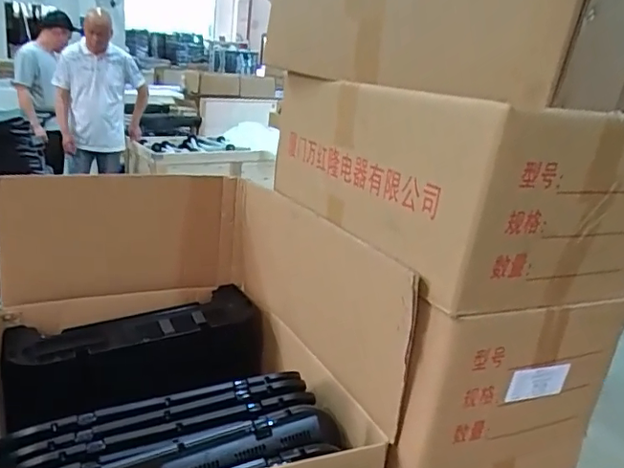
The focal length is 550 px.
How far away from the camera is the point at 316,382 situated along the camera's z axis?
39.36 inches

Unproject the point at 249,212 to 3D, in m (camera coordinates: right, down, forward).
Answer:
(-0.135, -0.044, 1.163)

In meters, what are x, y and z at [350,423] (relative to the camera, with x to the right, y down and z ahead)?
(0.064, 0.324, 0.943)

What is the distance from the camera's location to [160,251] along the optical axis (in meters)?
1.171

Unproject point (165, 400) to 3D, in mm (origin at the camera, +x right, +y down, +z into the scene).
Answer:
(-223, 252, 805)

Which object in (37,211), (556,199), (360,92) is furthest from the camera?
(37,211)

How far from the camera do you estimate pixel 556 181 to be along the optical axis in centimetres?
67.4

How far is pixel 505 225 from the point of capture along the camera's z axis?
2.195ft

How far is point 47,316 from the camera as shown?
1.104 m

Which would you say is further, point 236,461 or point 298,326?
point 298,326

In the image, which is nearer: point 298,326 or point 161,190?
point 161,190

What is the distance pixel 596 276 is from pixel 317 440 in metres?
0.449

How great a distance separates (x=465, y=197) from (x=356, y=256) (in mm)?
469

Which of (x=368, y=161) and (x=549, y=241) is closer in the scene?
(x=549, y=241)

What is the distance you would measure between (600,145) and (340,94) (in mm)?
350

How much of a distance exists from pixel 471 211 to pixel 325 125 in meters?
0.349

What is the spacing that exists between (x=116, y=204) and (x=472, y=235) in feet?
2.294

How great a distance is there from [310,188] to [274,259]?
10.78 inches

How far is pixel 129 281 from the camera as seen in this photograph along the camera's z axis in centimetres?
114.7

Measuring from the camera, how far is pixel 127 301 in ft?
3.794

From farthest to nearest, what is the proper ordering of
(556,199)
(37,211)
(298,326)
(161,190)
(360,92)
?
(298,326) → (161,190) → (37,211) → (360,92) → (556,199)

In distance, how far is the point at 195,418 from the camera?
79.1 centimetres

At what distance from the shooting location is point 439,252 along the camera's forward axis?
710 mm
